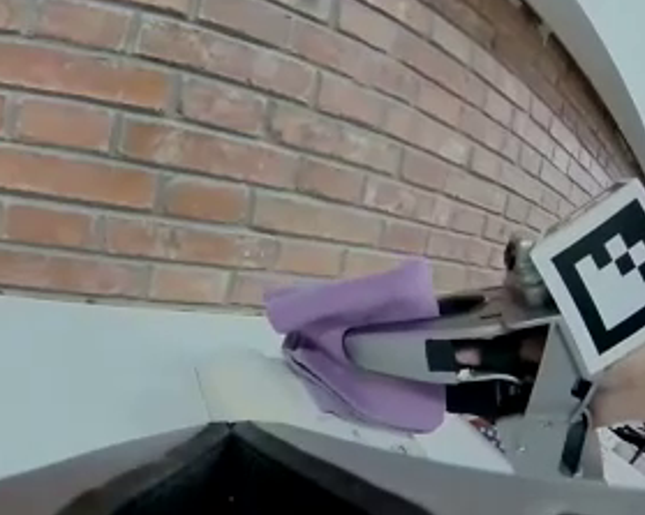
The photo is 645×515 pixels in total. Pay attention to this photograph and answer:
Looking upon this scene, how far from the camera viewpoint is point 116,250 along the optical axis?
0.373 m

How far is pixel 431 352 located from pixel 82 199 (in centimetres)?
37.8

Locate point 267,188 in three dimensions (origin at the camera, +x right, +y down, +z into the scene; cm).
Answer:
(-7.2, -9.4, 46.2)

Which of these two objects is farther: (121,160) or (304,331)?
(121,160)

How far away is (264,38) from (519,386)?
441mm

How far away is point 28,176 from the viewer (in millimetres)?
291

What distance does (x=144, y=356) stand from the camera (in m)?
0.326

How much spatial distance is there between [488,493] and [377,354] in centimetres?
15.9

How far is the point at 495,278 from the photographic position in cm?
87.3

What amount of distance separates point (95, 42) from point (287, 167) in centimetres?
28.6

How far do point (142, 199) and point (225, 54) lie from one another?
0.676 ft

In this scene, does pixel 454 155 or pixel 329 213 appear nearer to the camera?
pixel 329 213

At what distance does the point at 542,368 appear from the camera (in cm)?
16.3

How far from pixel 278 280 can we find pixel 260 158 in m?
0.182

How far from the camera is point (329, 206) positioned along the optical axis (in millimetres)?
527

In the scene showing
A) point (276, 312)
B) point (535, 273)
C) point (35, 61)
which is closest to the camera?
point (535, 273)

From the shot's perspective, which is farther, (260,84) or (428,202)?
(428,202)

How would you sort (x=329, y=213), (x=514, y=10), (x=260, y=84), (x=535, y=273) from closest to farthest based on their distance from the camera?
(x=535, y=273), (x=260, y=84), (x=329, y=213), (x=514, y=10)

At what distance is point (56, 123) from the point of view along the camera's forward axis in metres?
0.292

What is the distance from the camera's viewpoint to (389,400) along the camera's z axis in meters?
0.236

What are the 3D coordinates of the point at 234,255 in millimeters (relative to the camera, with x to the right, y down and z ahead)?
(-118, -3, 465)

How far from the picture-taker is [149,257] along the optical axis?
39.9 centimetres

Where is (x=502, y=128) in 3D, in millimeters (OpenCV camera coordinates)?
(387, -264, 713)
